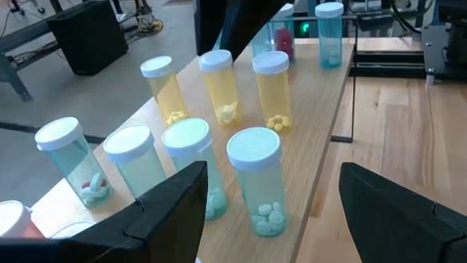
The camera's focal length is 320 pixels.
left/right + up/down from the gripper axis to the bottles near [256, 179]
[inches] 0.3 to the left, 0.9 down
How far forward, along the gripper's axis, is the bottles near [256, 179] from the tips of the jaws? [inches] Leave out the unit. 1.5
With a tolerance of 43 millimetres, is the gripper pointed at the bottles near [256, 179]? Yep.
